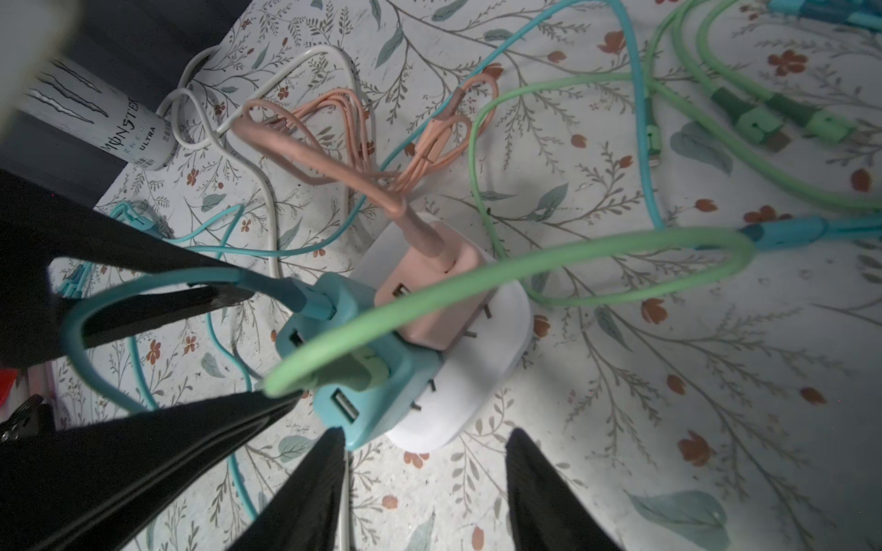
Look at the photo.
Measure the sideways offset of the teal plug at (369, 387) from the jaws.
17mm left to line up with the teal plug at (369, 387).

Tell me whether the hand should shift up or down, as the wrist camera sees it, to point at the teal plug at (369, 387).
It's up.

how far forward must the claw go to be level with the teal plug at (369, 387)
9mm more.

